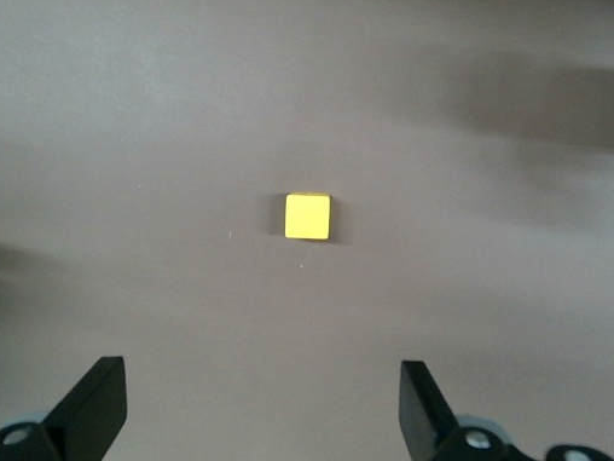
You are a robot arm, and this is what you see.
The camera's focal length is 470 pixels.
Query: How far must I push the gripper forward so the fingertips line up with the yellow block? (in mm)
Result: It's 371 mm.
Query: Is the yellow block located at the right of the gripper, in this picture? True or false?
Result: true
